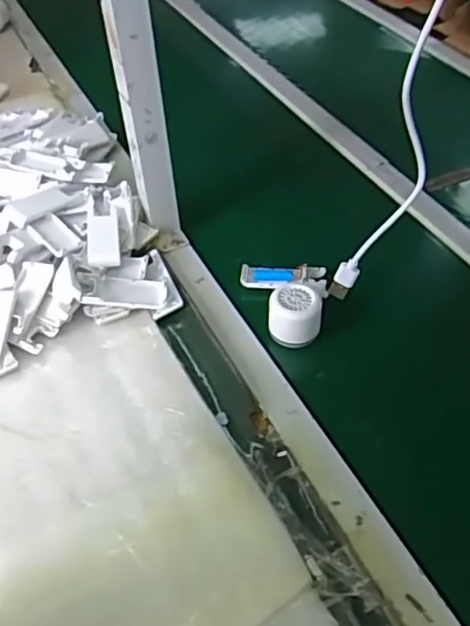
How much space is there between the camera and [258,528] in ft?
1.686

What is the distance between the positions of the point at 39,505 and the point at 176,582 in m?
0.153

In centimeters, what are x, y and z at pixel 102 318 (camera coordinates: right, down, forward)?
(-15.5, 0.7, 70.2)

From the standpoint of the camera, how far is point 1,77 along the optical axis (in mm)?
1191

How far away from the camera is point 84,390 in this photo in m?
0.641

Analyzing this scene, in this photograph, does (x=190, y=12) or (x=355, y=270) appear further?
(x=190, y=12)

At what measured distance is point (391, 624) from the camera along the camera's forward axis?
46.7 cm

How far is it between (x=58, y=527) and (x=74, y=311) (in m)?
0.256

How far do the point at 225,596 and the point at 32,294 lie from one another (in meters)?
0.418

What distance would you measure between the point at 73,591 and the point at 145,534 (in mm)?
73

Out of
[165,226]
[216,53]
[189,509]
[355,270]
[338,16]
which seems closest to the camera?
[355,270]

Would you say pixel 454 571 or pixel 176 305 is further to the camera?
pixel 176 305

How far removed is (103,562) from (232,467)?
5.62 inches

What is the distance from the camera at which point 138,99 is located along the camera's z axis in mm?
683

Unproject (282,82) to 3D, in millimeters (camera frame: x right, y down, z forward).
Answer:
(89, -430, 1148)

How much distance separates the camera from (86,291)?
0.701 meters

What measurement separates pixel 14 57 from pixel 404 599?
1.219 metres

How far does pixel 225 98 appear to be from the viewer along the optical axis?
1125mm

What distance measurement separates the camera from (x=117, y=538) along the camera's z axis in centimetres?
51.9

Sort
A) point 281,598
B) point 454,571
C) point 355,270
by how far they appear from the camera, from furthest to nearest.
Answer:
point 454,571, point 281,598, point 355,270

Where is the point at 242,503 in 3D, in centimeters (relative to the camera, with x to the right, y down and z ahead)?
(0.7, 17.4, 53.6)

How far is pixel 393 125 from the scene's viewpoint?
1.367 meters

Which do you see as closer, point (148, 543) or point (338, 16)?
point (148, 543)
